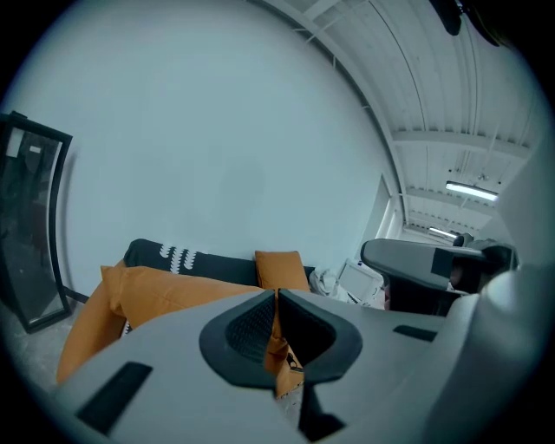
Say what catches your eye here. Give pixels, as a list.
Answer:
- orange cushion [165, 291]

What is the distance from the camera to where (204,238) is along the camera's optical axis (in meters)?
0.687

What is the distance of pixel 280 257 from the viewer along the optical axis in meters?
0.884

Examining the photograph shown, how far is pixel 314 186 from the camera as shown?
40.92 inches

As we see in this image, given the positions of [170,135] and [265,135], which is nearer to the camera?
[170,135]

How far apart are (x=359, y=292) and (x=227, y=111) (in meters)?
2.197

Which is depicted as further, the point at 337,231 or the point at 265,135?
the point at 337,231

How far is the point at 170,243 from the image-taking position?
585mm

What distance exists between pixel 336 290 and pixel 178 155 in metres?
1.414

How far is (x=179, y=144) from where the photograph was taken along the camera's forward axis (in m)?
0.511

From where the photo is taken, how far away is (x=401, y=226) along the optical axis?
13.207 ft

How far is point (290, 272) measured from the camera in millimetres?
862

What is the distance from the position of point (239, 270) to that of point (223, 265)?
0.363ft

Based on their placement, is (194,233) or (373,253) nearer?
(373,253)

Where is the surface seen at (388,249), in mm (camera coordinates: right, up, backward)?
(93, -23, -91)

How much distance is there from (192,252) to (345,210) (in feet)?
4.773

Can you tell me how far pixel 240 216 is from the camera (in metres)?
0.777

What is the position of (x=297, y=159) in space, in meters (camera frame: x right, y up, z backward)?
(0.143, 0.464, -0.901)
